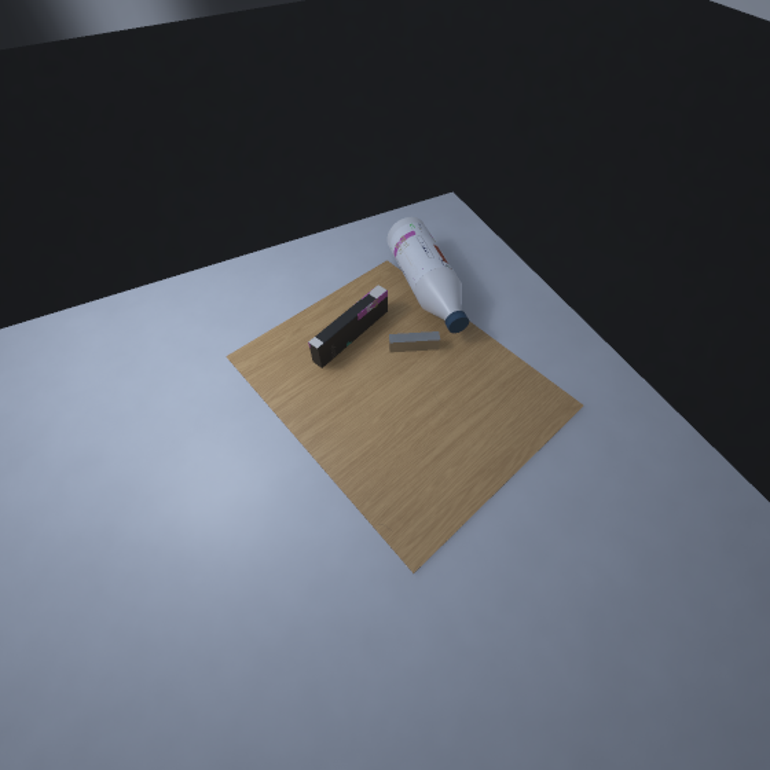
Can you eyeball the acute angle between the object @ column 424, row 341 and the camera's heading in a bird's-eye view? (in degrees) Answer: Approx. 87 degrees.
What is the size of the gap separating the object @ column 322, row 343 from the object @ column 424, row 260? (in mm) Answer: Approx. 39 millimetres.
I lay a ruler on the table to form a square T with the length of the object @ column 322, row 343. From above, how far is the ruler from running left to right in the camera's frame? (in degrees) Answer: Approx. 41 degrees.
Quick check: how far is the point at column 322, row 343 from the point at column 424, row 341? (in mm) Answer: Approx. 136 millimetres.
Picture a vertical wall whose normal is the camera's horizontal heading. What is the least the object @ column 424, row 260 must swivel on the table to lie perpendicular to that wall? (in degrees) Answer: Approx. 18 degrees.
